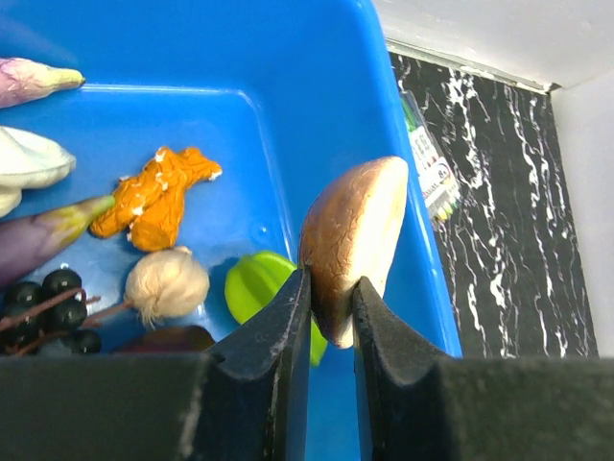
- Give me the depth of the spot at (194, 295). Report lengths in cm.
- Its depth is about 26.4 centimetres.
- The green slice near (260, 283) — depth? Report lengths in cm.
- The green slice near (260, 283) sits about 28.4 centimetres away.
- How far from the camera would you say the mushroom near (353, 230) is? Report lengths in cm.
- About 12.8 centimetres from the camera.
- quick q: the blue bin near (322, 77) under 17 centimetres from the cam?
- no
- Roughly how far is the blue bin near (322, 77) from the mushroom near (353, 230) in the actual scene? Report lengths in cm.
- About 20.2 centimetres, straight-line.
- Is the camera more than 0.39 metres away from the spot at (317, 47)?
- no
